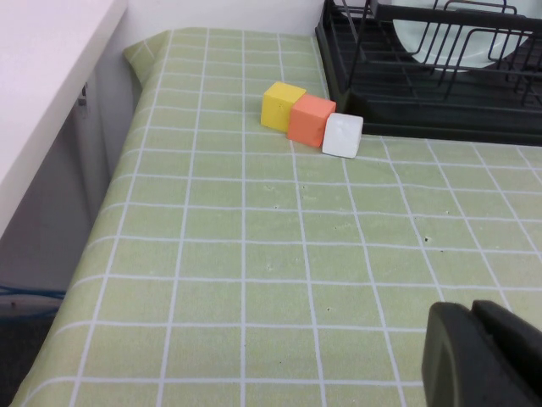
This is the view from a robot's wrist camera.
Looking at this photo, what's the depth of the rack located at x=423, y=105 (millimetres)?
543 millimetres

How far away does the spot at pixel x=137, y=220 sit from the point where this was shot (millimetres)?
410 millimetres

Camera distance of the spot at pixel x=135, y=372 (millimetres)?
307 millimetres

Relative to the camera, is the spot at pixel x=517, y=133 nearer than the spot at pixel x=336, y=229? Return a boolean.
false

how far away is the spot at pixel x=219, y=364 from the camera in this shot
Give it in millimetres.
316 millimetres

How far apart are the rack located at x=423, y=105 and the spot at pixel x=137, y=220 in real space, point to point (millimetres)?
322 millimetres

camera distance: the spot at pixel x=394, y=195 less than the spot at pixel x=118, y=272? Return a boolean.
false

